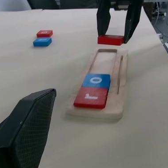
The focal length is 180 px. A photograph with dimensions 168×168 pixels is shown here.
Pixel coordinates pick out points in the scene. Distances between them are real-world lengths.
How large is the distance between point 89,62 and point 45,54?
95 millimetres

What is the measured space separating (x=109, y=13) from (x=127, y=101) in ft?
0.492

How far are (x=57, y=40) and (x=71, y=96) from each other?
0.727 feet

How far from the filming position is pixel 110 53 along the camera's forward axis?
28.7 cm

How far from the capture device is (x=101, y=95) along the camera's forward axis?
0.603 ft

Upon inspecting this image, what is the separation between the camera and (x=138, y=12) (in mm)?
239

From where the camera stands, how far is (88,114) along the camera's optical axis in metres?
0.171

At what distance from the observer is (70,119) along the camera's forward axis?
172 mm

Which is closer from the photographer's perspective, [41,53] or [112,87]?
[112,87]

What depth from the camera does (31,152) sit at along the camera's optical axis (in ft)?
0.230

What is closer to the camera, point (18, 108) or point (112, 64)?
point (18, 108)

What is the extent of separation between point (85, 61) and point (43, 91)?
188 mm

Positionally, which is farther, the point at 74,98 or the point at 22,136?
the point at 74,98

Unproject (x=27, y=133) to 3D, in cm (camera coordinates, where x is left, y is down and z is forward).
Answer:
(2.1, 1.9, 6.7)

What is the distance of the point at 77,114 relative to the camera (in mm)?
174

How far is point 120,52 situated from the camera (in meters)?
0.285

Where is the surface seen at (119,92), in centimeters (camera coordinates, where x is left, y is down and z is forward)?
(-4.0, 1.0, 19.2)

